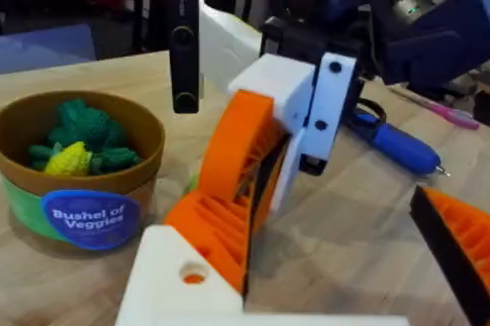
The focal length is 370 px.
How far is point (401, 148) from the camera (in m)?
0.58
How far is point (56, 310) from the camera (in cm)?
28.5
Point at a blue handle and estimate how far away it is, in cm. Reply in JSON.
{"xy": [402, 147], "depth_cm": 57.7}
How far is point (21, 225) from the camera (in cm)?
34.0
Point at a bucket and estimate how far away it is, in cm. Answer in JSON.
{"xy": [84, 211], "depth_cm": 28.3}
